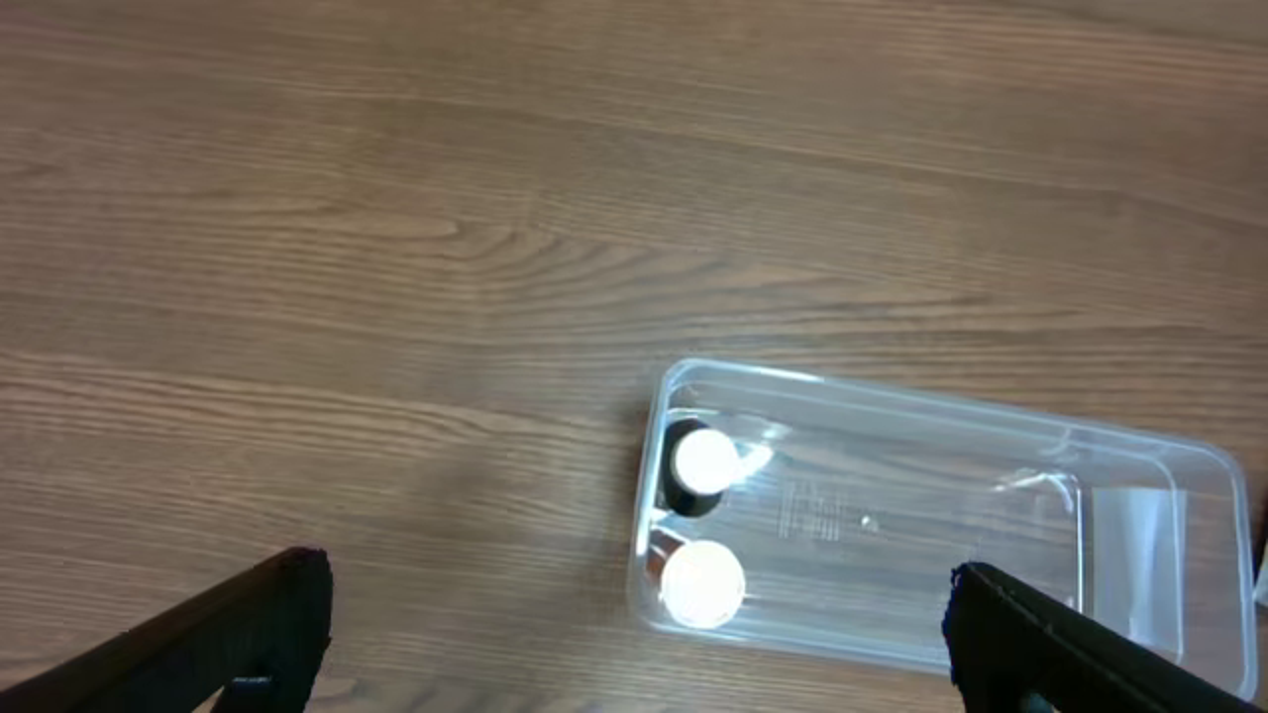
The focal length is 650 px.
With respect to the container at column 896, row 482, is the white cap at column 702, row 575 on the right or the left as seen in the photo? left
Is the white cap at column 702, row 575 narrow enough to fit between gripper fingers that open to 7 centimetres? Yes
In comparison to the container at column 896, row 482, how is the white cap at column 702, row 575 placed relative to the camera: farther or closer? closer
